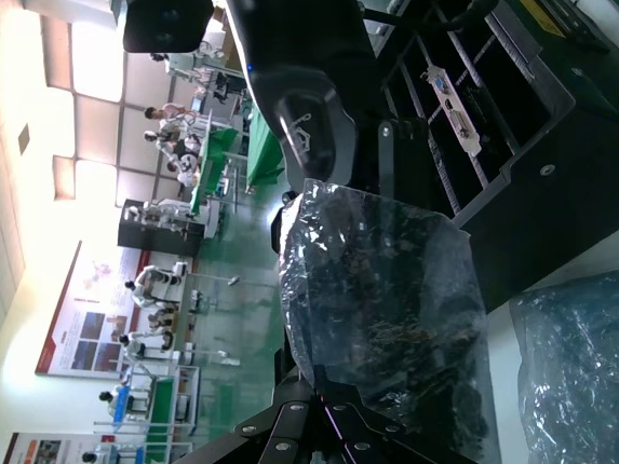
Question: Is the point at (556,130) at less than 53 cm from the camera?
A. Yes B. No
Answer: A.

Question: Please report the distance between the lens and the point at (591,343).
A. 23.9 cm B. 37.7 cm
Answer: B.

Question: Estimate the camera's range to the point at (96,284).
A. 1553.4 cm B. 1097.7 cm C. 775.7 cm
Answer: C.

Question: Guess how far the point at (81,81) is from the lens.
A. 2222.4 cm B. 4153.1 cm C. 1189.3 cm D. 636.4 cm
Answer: D.

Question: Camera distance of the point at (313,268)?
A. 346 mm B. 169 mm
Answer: B.

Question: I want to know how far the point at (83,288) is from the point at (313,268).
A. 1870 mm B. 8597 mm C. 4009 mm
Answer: B.

